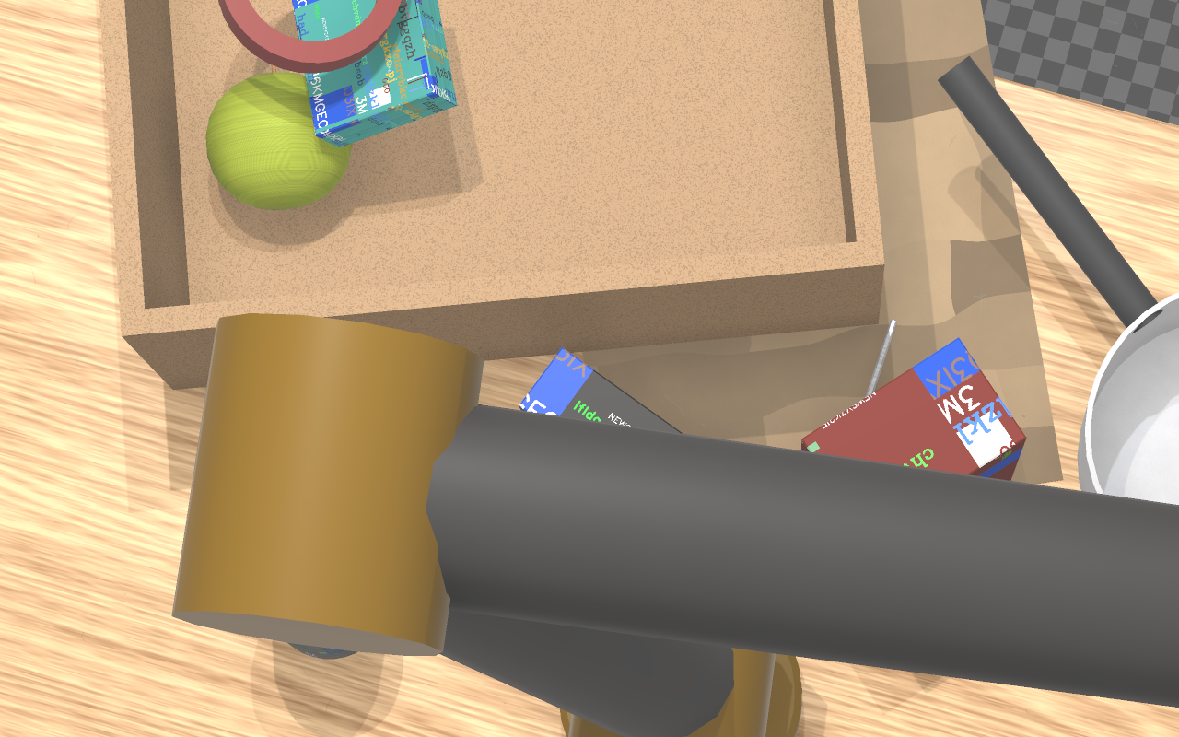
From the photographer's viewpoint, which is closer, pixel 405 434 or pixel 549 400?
pixel 405 434

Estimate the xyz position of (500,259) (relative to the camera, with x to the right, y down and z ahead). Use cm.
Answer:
(-5.0, -6.2, 220.1)

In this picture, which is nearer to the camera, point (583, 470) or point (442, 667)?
point (583, 470)

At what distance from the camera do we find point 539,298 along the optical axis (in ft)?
6.663

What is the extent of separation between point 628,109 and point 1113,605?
0.810 m

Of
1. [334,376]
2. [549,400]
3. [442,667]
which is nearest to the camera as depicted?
[334,376]

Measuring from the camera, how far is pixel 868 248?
6.629ft

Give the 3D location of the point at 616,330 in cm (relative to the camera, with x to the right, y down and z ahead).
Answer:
(1.5, -2.1, 213.6)

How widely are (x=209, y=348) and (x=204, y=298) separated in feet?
0.399

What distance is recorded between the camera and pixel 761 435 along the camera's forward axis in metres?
2.179

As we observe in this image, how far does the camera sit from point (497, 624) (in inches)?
62.48

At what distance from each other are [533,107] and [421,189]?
0.079m

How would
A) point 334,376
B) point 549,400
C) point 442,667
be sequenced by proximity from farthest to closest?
point 442,667
point 549,400
point 334,376

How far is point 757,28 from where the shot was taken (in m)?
2.216

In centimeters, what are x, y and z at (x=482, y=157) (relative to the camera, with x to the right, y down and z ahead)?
(-6.1, -12.0, 221.1)

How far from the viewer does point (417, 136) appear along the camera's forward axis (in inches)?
87.23

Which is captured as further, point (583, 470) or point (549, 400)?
point (549, 400)

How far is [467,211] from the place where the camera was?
7.239 feet

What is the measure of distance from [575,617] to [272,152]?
2.442 feet

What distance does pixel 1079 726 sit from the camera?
2142 millimetres

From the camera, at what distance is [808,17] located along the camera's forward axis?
2215 millimetres

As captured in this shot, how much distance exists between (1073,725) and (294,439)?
0.851 m

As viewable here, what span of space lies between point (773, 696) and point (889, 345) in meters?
0.213
